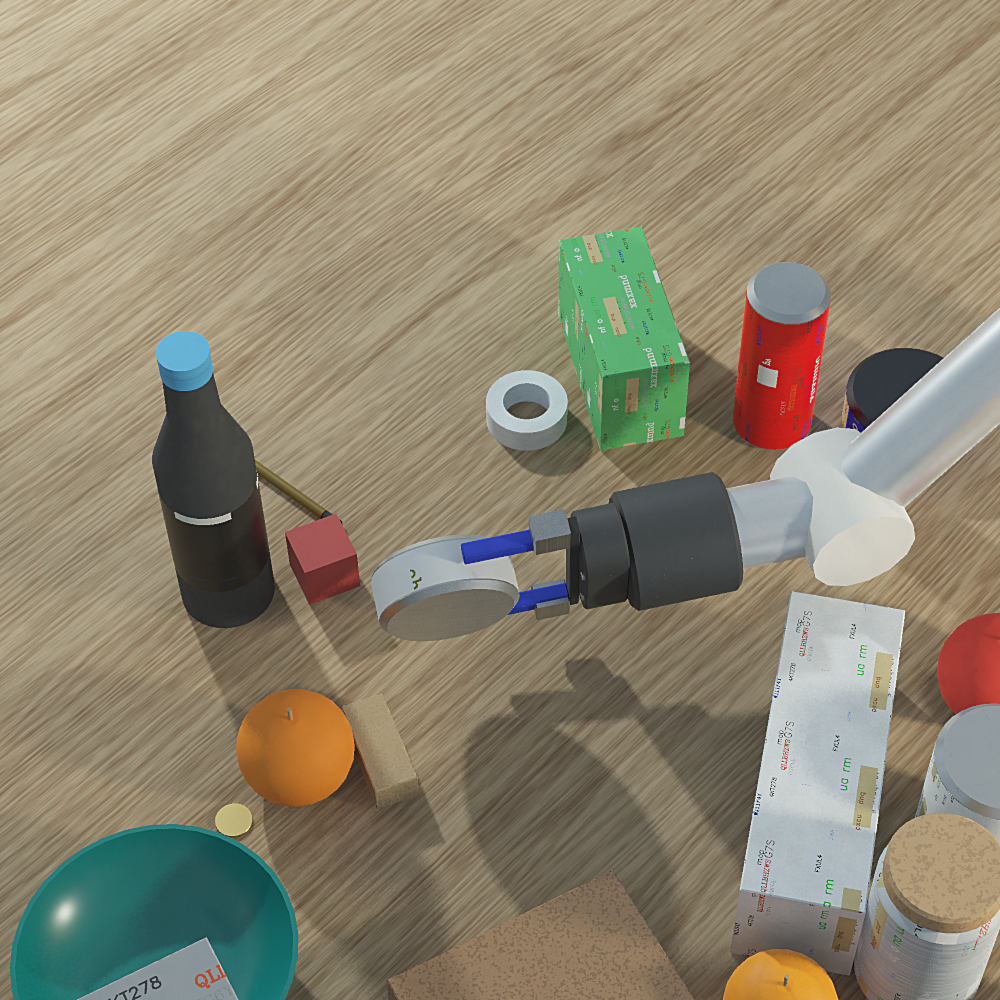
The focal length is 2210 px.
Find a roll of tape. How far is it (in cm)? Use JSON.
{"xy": [526, 428], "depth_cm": 147.3}
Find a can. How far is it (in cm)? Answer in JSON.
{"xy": [780, 354], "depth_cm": 140.2}
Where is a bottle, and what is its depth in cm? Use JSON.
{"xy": [209, 492], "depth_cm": 129.1}
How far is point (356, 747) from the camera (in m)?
1.32
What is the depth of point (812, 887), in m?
1.20
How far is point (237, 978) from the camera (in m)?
1.25
